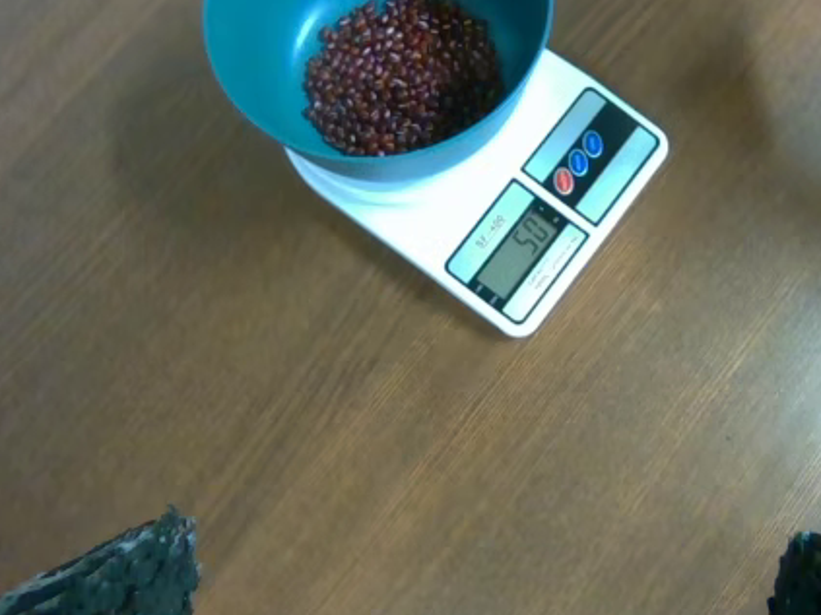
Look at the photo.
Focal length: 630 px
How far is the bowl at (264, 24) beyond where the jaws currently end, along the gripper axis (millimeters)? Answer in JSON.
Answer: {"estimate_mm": 302}
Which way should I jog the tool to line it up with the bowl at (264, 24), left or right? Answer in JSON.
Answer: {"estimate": "left"}
